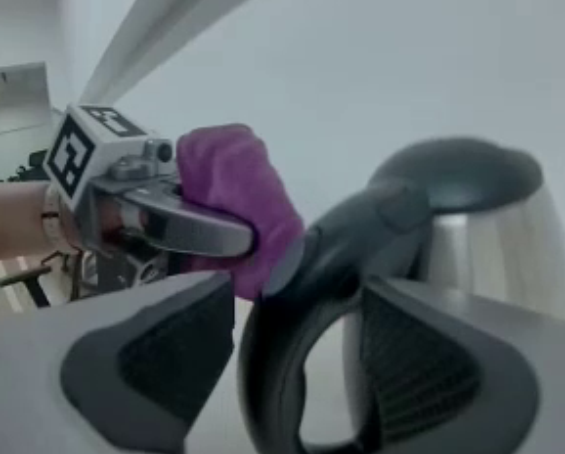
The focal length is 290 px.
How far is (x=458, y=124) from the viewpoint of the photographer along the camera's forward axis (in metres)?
0.409

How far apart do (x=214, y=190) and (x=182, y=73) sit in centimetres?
92.4

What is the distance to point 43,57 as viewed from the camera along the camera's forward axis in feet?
6.821

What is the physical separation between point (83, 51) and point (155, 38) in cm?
86.8

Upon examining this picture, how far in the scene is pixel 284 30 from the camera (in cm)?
54.9

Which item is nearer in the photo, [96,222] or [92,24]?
[96,222]

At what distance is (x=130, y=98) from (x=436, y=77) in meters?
1.591

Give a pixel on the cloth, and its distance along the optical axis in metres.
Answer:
[243, 190], 0.206 metres

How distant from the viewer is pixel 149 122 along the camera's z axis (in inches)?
51.45

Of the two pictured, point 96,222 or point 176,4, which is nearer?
point 96,222

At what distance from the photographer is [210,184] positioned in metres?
0.215

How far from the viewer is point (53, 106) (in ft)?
7.549

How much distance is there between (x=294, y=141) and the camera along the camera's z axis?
0.679 meters

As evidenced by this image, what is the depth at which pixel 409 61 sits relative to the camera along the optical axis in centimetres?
41.0

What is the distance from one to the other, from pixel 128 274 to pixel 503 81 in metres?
0.517

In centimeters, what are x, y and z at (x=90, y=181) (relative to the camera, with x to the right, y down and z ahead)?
(-14.2, -2.7, 19.7)

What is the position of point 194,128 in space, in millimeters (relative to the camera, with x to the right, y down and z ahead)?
(-323, -344, 998)

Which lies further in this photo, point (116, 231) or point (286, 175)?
point (286, 175)
